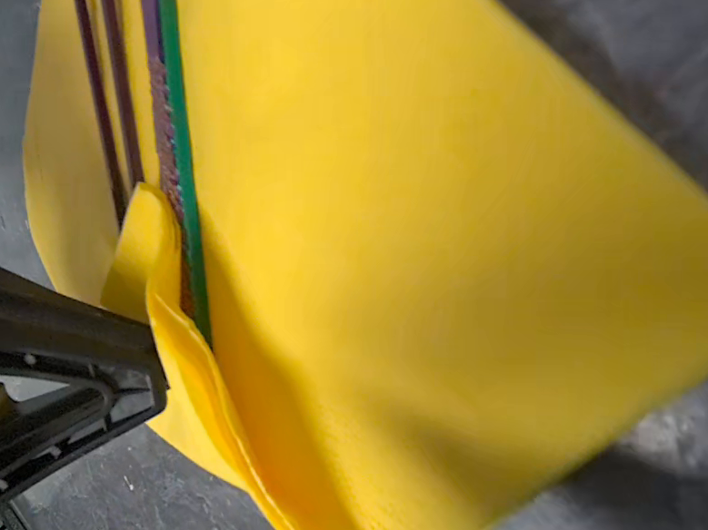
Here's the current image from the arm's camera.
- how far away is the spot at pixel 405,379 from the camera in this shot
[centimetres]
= 10.3
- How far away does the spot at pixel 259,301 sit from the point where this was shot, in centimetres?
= 13.2
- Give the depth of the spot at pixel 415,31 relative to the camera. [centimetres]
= 9.1
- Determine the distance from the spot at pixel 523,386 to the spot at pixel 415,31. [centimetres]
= 5.0
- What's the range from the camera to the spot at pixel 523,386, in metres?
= 0.088
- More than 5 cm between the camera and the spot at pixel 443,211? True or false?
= true
